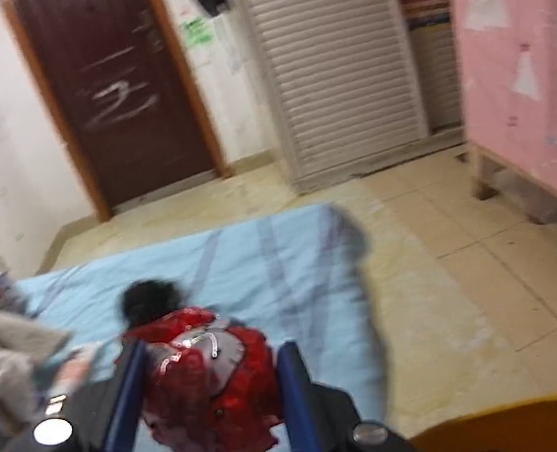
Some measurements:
the spot at <28, 198> depth from viewpoint (m) ... 2.29
depth to the spot at <469, 232> (m) ... 1.53
depth to the spot at <129, 373> (m) ... 0.10
the spot at <401, 53> camera distance (m) ... 1.94
depth of the spot at <386, 156> (m) ... 2.14
